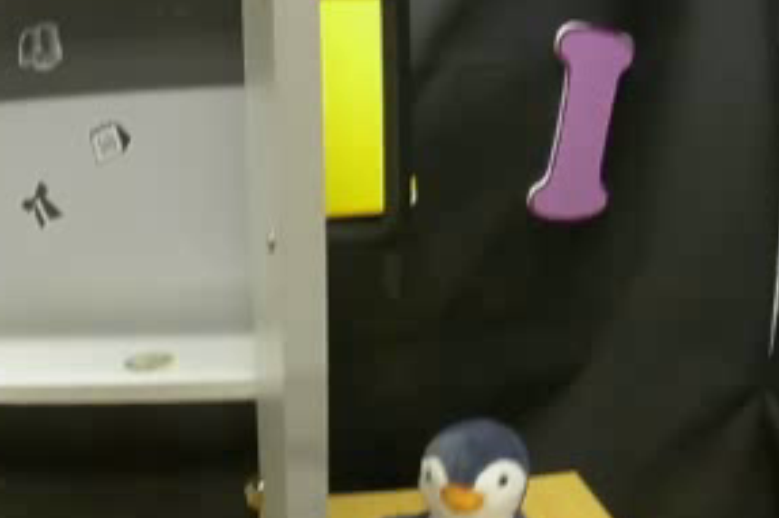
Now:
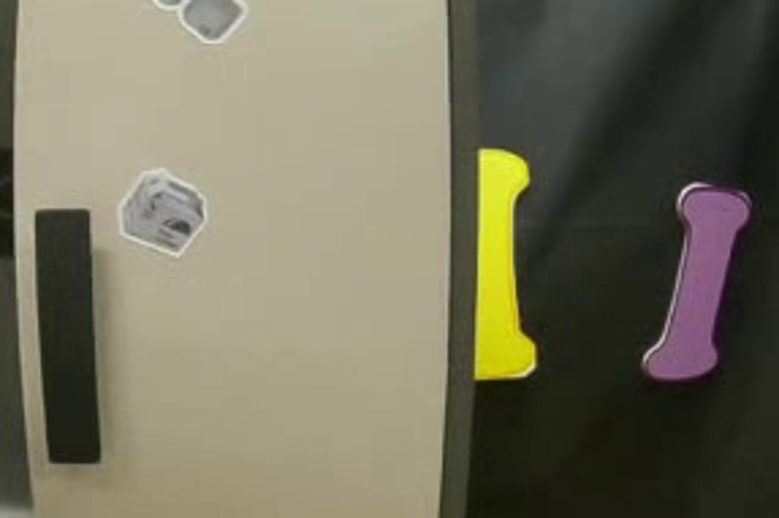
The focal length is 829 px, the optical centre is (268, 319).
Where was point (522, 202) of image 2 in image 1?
[391, 41]
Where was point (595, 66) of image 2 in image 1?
out of view
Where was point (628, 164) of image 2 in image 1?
[503, 6]
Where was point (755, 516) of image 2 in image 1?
[656, 357]
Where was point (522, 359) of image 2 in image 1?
[400, 194]
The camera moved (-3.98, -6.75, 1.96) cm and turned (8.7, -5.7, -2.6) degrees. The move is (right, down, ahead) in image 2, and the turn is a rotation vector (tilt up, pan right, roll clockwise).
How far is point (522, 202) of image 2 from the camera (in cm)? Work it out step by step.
Match in image 1: (391, 41)
Lens distortion: too large to triangulate
Depth ≈ 92.5 cm
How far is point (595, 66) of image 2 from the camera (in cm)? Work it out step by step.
Match in image 1: out of view, so can't triangulate
Depth ≈ 88.4 cm
